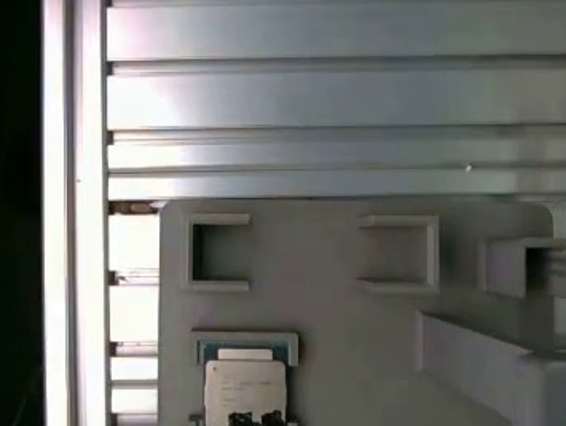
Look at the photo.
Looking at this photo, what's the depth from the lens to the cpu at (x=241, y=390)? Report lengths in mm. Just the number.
334
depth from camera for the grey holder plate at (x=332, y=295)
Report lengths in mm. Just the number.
354
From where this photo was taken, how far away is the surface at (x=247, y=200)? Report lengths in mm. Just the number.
354
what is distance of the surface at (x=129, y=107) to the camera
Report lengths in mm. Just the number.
353
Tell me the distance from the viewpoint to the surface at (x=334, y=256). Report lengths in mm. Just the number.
355
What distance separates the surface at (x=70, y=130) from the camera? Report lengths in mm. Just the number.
350
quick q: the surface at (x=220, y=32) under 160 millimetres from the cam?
Nope
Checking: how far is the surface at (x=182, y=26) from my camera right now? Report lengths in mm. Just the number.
358
